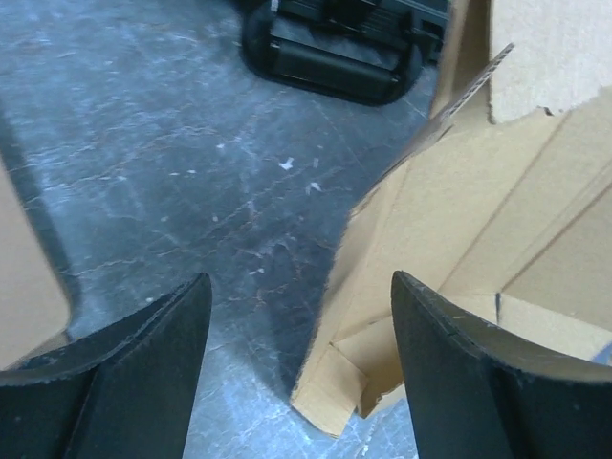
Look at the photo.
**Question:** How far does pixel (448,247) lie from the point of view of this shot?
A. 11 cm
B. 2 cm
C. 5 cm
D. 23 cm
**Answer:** D

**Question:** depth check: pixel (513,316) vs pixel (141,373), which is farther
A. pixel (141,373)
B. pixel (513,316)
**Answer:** B

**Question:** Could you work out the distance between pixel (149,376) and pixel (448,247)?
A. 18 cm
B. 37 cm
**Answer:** A

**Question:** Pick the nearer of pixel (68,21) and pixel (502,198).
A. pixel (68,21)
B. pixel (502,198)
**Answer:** B

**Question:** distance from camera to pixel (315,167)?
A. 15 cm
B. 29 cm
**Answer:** B

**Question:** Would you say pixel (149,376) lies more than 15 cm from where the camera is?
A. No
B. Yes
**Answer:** A

